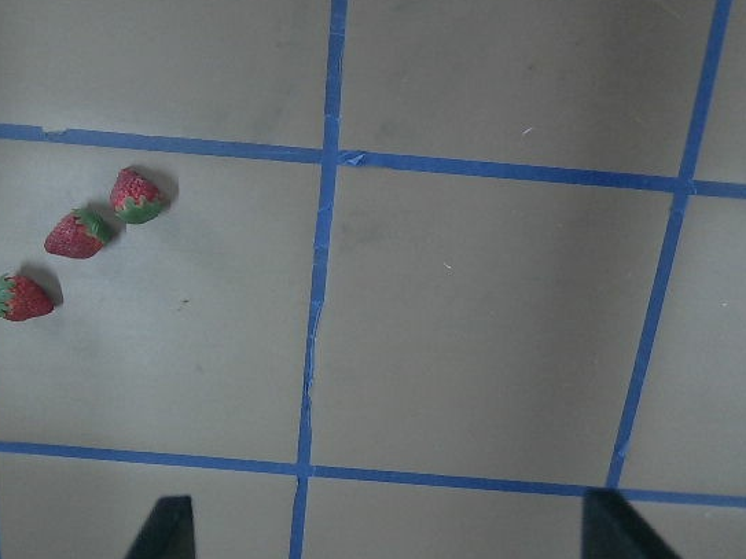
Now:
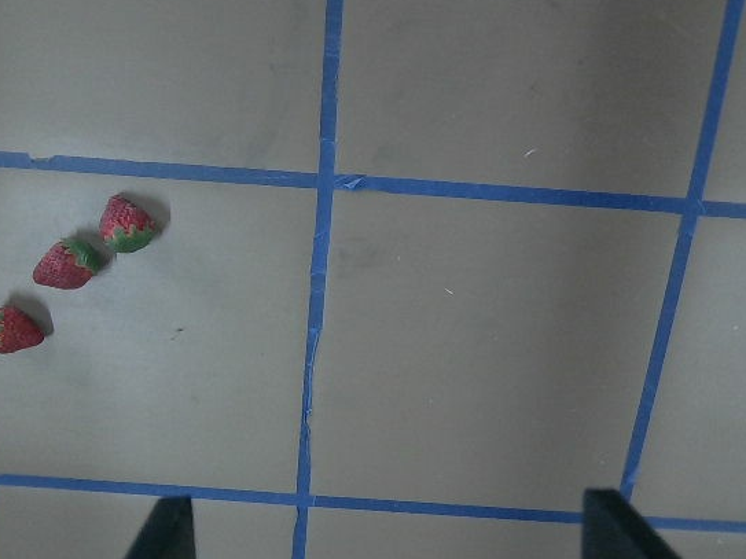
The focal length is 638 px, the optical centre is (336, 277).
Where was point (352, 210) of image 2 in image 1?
[354, 186]
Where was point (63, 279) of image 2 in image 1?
[74, 248]
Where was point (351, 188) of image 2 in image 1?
[354, 164]
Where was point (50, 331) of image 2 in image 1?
[60, 301]
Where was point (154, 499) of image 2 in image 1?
[158, 467]
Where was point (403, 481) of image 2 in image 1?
[400, 452]
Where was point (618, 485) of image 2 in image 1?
[610, 458]
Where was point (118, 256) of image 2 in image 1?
[128, 227]
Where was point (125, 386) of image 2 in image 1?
[132, 356]
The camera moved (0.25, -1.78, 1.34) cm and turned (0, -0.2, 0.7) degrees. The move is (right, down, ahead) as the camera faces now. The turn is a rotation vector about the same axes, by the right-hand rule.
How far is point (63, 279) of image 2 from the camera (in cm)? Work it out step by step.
Match in image 1: (74, 248)
Lens distortion: small
Corrected for the turn = (74, 248) rotated by (0, 0.2, -0.7) degrees = (76, 251)
Disparity in y = 251 - 279 = -28 px
Pixels from centre = 251 - 277 = -26 px
Depth = (focal length * move down - pixels from centre * move ahead) / disparity = (638 * (-1.78) - (-26) * 1.34) / (-28) = (-1135.64 - (-34.84)) / (-28) = -1100.8 / (-28) = 39.3 cm
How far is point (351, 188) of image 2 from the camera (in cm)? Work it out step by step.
Match in image 1: (354, 164)
Lens distortion: small
Corrected for the turn = (354, 164) rotated by (0, 0.2, -0.7) degrees = (355, 164)
Disparity in y = 164 - 188 = -24 px
Pixels from centre = 164 - 277 = -113 px
Depth = (focal length * move down - pixels from centre * move ahead) / disparity = (638 * (-1.78) - (-113) * 1.34) / (-24) = (-1135.64 - (-151.42)) / (-24) = -984.22 / (-24) = 41.0 cm
